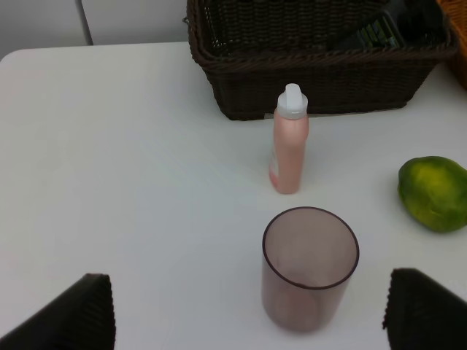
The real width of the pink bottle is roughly 3.1 cm.
